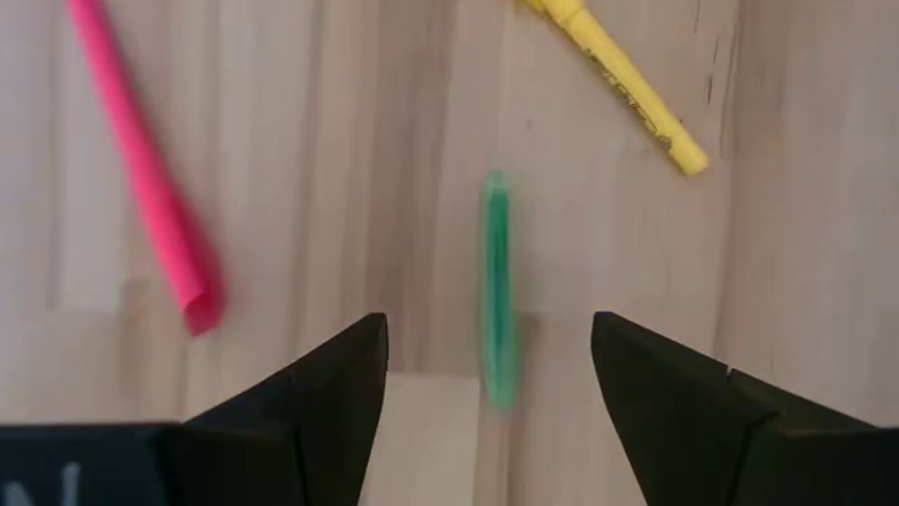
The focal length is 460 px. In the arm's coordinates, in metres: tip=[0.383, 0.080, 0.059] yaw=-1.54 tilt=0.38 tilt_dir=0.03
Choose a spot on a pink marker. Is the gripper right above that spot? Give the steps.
Pink marker: at (183, 248)
Going straight down, the gripper lands at: (480, 312)
Offset right in the image ≈ -0.107 m
Offset up in the image ≈ 0.025 m
Image right, in the arm's axes = (cos(yaw), sin(yaw)) = (cos(-1.54), sin(-1.54)) = (0.031, -1.000)
Image up, in the arm's axes = (-sin(yaw), cos(yaw)) = (1.000, 0.031)
Move = offset right × image right + offset up × image up = -0.107 × (0.031, -1.000) + 0.025 × (1.000, 0.031) = (0.022, 0.108) m
Target = tip + move = (0.383, 0.080) + (0.022, 0.108) = (0.405, 0.188) m
Distance to move = √(0.022² + 0.108²) = 0.110 m
Lined up (within 0.02 m)? 0.110 ≥ 0.02, so no
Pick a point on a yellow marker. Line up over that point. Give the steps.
Yellow marker: at (651, 103)
Going straight down, the gripper lands at: (480, 312)
Offset right in the image ≈ 0.064 m
Offset up in the image ≈ 0.078 m
Image right, in the arm's axes = (cos(yaw), sin(yaw)) = (cos(-1.54), sin(-1.54)) = (0.031, -1.000)
Image up, in the arm's axes = (-sin(yaw), cos(yaw)) = (1.000, 0.031)
Move = offset right × image right + offset up × image up = 0.064 × (0.031, -1.000) + 0.078 × (1.000, 0.031) = (0.080, -0.062) m
Target = tip + move = (0.383, 0.080) + (0.080, -0.062) = (0.463, 0.018) m
Distance to move = √(0.080² + (-0.062)²) = 0.101 m
Already lined up (within 0.02 m)? 0.101 ≥ 0.02, so no
